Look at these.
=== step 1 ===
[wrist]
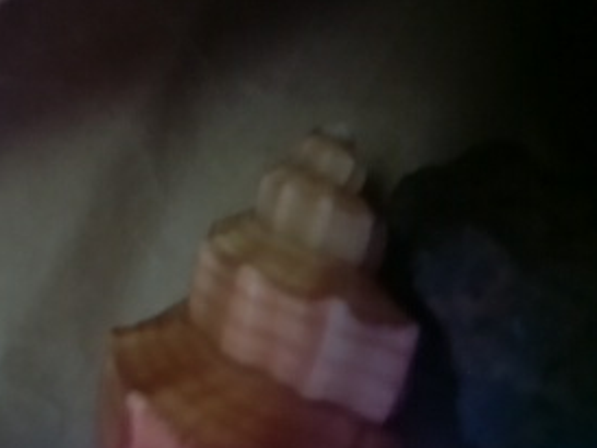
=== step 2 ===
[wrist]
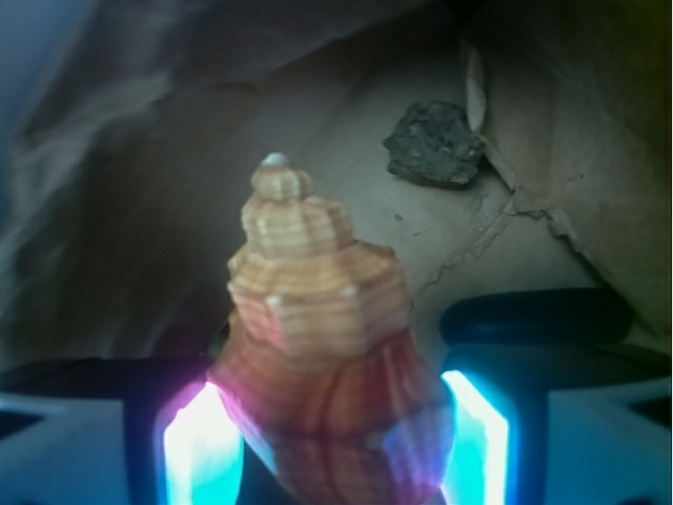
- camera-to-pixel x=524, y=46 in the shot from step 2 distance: 0.133 metres
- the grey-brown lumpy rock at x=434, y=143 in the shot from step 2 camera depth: 0.123 metres
